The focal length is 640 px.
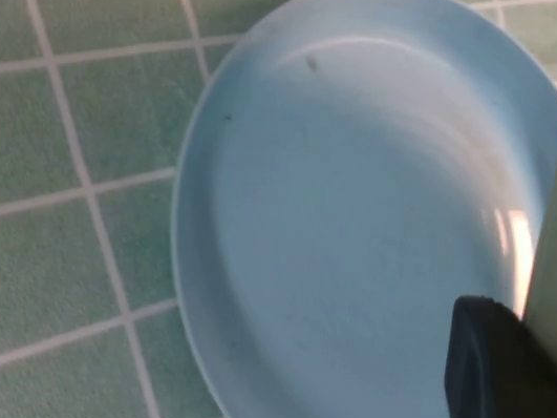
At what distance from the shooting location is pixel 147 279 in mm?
233

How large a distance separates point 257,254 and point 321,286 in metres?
0.030

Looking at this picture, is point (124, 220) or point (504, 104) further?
point (504, 104)

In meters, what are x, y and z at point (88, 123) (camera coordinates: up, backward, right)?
(0.032, -0.238, -0.070)

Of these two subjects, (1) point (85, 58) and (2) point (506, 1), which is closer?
(1) point (85, 58)

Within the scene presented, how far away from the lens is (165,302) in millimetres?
233

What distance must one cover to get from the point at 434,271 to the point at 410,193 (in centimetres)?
3.6

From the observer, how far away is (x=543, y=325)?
0.098 meters

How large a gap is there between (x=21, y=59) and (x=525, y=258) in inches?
8.96

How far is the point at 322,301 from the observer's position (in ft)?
0.842

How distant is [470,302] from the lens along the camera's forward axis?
0.365ft

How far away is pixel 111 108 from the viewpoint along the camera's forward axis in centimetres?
24.3

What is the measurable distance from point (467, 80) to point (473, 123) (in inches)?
0.81

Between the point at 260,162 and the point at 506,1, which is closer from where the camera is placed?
the point at 260,162

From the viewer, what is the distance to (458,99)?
30.1cm

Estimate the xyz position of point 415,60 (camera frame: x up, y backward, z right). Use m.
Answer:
(0.069, -0.296, 0.064)

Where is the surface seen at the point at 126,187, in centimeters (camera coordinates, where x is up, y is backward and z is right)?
(0.8, -23.8, -5.6)

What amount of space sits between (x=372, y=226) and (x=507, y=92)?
9.5cm

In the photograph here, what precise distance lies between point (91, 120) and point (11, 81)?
3.0 centimetres

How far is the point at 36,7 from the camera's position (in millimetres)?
239

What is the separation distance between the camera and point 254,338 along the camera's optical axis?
241 mm
